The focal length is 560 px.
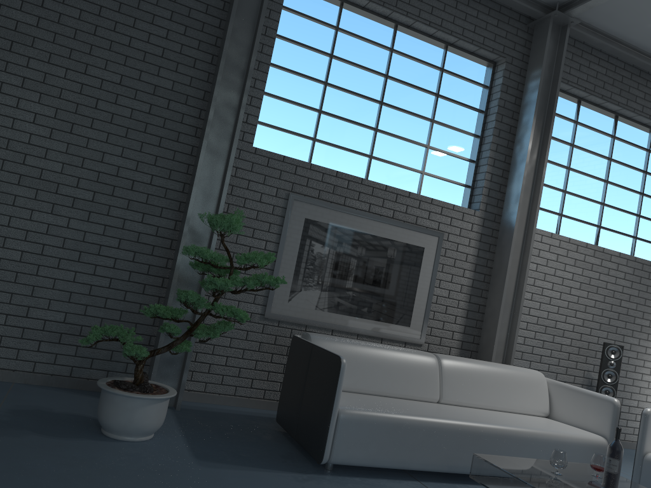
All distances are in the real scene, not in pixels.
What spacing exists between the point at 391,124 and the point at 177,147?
196 cm

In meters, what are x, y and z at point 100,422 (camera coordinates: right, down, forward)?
(-1.22, 0.97, 3.07)

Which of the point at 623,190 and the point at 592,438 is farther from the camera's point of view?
the point at 623,190

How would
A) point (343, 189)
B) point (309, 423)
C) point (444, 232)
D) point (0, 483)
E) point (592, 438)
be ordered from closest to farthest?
point (0, 483)
point (309, 423)
point (592, 438)
point (343, 189)
point (444, 232)

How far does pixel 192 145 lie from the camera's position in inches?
166

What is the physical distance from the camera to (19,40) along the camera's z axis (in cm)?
380

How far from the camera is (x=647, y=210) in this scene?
249 inches

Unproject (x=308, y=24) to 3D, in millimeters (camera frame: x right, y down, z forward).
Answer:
(-148, -1866, 4788)

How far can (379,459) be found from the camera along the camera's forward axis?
3.26 metres

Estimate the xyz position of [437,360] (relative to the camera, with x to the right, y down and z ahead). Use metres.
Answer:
(0.84, 0.87, 4.23)

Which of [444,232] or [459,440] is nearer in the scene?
[459,440]

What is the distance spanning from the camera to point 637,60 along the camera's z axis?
18.6 feet

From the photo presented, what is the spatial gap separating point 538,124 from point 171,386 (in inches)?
154

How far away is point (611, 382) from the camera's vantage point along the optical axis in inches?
205

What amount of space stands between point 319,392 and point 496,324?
87.6 inches

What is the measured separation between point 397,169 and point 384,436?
2588 mm

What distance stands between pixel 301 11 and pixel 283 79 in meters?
0.61

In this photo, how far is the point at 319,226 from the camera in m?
4.60

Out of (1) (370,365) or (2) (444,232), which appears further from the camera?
(2) (444,232)

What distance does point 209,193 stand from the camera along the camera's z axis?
406cm

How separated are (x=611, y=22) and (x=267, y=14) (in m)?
3.27

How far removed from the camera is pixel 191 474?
9.07 ft

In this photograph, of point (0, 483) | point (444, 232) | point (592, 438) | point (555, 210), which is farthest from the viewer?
point (555, 210)
